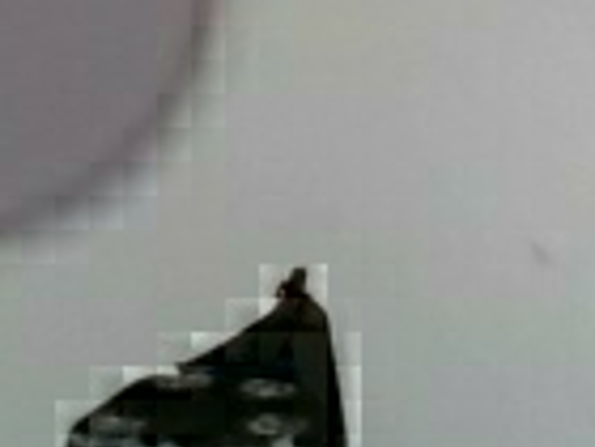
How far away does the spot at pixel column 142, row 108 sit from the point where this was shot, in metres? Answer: 0.514
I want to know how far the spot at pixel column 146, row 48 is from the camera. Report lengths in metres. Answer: 0.511
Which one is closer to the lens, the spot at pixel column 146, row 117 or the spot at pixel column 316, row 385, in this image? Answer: spot at pixel column 316, row 385
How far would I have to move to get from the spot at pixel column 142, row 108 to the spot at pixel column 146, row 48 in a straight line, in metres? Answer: 0.024
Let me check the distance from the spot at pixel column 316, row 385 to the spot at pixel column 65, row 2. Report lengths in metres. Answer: 0.397
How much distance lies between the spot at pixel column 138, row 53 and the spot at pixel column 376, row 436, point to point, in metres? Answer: 0.179
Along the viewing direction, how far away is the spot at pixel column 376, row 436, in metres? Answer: 0.532
